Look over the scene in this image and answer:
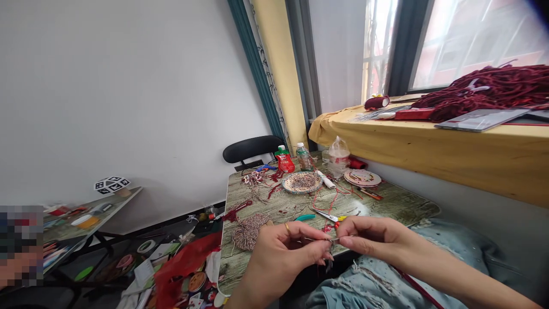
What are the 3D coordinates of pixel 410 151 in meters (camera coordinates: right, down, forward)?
(0.426, -0.015, 0.426)

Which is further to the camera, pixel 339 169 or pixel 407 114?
pixel 339 169

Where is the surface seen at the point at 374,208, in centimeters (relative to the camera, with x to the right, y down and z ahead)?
(34.2, 24.3, 46.2)

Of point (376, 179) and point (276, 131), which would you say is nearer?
point (376, 179)

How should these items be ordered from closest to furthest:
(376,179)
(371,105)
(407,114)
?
(407,114) → (376,179) → (371,105)

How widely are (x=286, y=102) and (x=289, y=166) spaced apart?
0.481 meters

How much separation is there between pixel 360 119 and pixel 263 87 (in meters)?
0.637

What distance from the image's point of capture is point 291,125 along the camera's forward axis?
2.764 feet

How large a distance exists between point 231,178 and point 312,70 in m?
0.910

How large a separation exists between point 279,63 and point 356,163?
743mm

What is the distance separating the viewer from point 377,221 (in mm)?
160

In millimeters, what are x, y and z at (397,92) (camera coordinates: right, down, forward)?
(821, -557, 908)

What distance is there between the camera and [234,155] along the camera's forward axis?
99.4 cm

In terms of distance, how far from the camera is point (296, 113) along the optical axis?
809 millimetres

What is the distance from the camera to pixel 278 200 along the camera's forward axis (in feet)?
1.922

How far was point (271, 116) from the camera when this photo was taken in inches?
39.02

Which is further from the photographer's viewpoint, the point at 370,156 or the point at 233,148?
the point at 233,148

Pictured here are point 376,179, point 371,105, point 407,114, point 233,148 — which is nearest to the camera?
point 407,114

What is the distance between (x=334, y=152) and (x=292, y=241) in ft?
1.815

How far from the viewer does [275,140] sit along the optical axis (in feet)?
3.462

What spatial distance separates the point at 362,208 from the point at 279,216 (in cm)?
29.3

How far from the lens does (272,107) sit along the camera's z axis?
0.913 meters

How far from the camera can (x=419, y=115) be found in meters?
0.419
